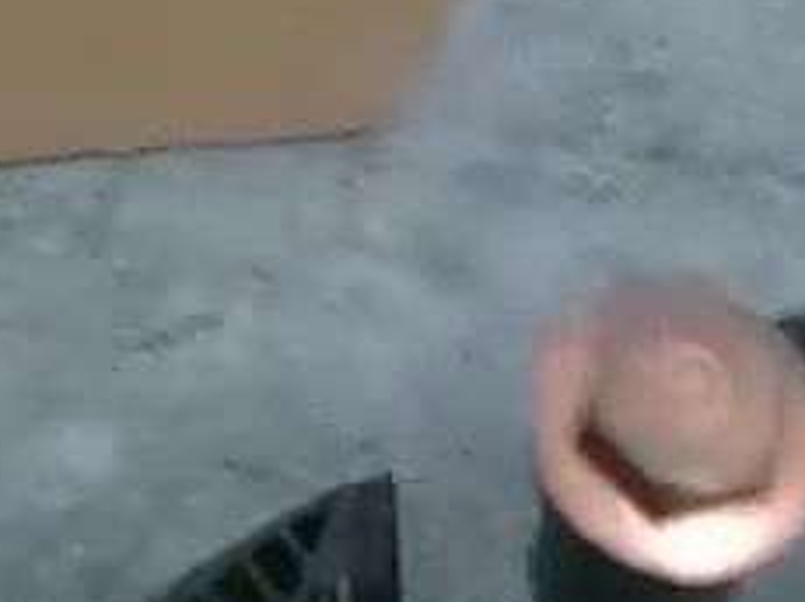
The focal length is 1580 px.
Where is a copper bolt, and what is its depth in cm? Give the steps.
Pixel: (687, 435)
Endpoints: (600, 301), (759, 565)
Span in pixels = sqrt((759 - 600)**2 + (565 - 301)**2) = 308 px
Physical span ~ 2.2 cm
Distance = focal length * physical span / span in pixels = 1580 * 2.2 / 308 = 11.3 cm
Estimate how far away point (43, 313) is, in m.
0.305
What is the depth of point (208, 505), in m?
0.290
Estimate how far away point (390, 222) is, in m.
0.354
